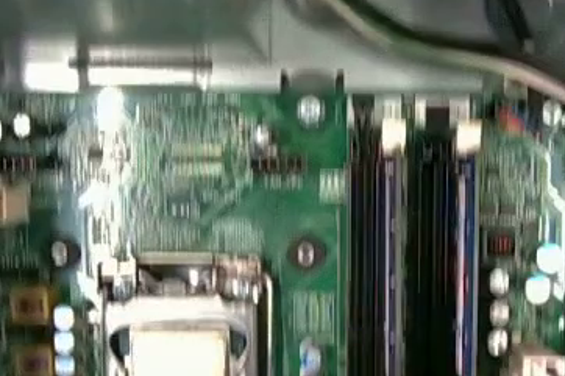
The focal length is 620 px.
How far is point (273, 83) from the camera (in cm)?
19.5
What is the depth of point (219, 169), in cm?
18.9
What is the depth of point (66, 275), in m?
0.190
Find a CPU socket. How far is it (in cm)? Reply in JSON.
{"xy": [186, 347], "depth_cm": 18.6}
